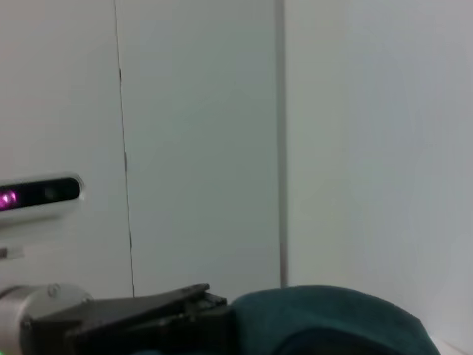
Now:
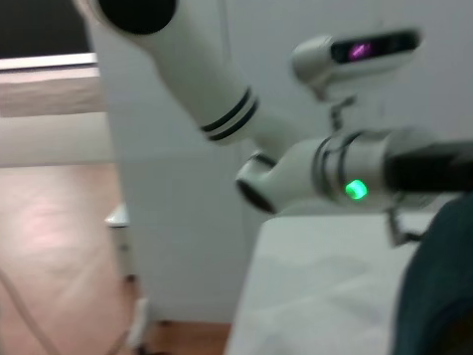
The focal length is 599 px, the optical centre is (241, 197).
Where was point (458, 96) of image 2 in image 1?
[198, 227]
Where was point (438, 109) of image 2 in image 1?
[181, 239]
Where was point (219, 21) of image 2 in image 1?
out of view
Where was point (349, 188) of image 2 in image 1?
out of view
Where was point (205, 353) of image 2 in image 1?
out of view
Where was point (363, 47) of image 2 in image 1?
[8, 196]
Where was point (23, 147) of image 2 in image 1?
out of view
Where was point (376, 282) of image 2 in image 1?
out of view
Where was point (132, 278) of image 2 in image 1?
out of view
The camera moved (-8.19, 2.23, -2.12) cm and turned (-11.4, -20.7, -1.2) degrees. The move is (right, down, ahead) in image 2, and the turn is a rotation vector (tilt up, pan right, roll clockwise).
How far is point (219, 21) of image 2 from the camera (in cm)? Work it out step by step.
Match in image 1: out of view, so can't triangulate
Depth by eye ≈ 142.7 cm
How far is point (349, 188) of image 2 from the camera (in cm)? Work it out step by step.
Match in image 1: out of view, so can't triangulate
Depth by eye ≈ 40.9 cm
